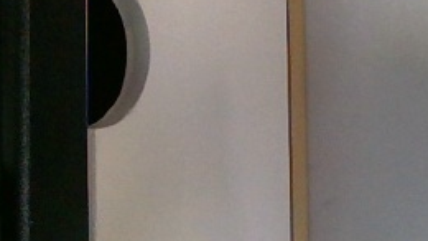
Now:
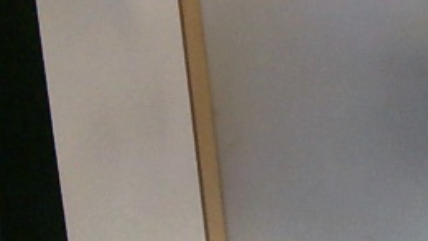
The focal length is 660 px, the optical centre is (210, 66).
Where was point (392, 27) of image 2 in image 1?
out of view
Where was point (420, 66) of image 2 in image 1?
out of view
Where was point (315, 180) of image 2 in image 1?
out of view
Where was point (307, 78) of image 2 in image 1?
[415, 144]
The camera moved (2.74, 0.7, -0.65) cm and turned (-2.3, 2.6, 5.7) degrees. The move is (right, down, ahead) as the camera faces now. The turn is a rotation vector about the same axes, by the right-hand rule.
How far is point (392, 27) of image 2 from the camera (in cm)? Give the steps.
Match in image 1: out of view, so can't triangulate
Depth by eye ~ 21.6 cm
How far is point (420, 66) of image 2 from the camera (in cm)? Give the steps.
Match in image 1: out of view, so can't triangulate
Depth by eye ~ 21.2 cm
